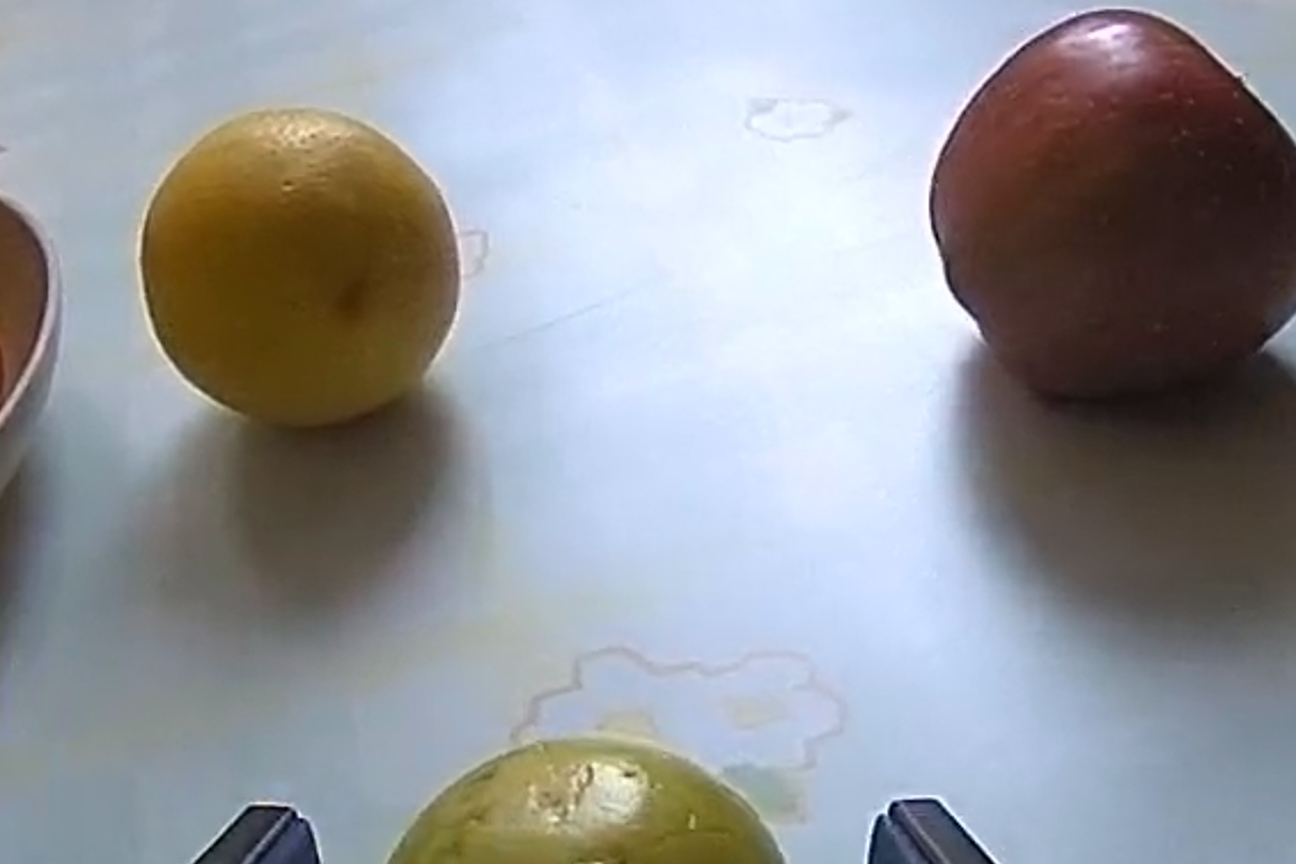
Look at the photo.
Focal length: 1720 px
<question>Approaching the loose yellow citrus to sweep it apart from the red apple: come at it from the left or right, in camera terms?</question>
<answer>right</answer>
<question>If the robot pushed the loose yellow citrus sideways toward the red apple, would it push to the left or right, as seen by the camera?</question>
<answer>right</answer>
